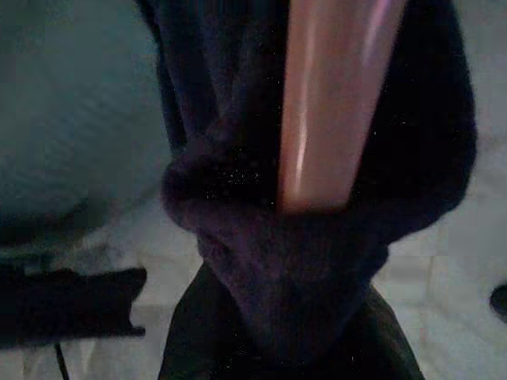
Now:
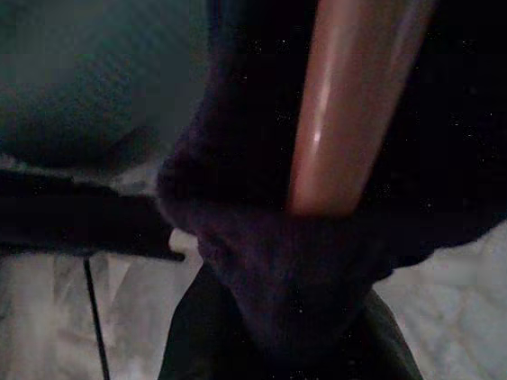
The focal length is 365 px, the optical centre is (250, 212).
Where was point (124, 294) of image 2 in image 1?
[97, 363]
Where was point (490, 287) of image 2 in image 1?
[444, 302]
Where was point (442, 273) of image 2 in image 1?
[399, 295]
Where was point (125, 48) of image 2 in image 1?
[61, 129]
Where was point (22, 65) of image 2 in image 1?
out of view
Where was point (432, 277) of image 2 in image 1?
[391, 301]
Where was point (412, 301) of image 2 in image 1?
hidden
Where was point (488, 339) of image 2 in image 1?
[452, 353]
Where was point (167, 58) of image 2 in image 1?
[104, 132]
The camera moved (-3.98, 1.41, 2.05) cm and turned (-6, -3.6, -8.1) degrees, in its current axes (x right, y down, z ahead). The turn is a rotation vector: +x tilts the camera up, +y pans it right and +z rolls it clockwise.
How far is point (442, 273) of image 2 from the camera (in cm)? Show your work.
Match in image 1: (399, 295)
Lens distortion: small
Without the rotation = (399, 295) rotated by (6, 3.6, 8.1) degrees = (412, 279)
Parallax in x = 412 - 442 = -30 px
Pixels from centre = 412 - 250 = 162 px
Depth = (focal length * move right - pixels from centre * move ahead) / parallax = (365 * (-3.98) - 162 * 2.05) / (-30) = (-1452.7 - 332.1) / (-30) = -1784.8 / (-30) = 59.5 cm
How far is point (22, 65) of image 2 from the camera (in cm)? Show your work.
Match in image 1: out of view, so can't triangulate
Estimated depth: about 46.1 cm
